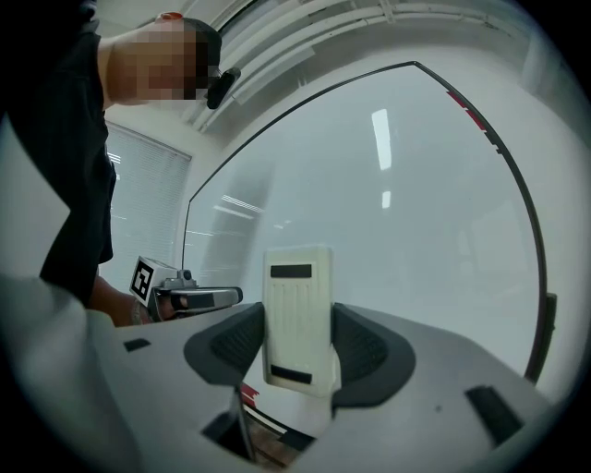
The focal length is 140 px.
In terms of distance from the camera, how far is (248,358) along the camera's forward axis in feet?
0.22

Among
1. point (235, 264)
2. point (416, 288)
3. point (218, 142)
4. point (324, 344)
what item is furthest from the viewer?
point (218, 142)

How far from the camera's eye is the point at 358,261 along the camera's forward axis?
19.5 cm

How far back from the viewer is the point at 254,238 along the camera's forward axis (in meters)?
0.33

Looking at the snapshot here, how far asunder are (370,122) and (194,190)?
4.722 feet

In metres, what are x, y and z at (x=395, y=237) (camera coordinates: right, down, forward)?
(0.139, 0.003, 0.171)

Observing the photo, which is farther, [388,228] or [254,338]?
[388,228]

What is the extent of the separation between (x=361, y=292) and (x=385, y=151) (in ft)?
0.76

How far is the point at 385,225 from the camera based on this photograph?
181mm

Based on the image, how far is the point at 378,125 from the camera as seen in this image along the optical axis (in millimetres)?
201

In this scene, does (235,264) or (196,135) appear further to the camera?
(196,135)

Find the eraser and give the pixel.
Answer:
(297, 319)

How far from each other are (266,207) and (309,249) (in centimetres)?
24.9

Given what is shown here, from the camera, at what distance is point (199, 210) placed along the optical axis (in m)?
0.61

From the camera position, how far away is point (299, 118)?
0.32m

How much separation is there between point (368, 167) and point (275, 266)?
0.22m

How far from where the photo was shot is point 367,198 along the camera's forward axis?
20.1cm

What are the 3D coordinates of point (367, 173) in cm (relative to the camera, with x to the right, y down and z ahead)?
(11.8, -10.3, 20.5)
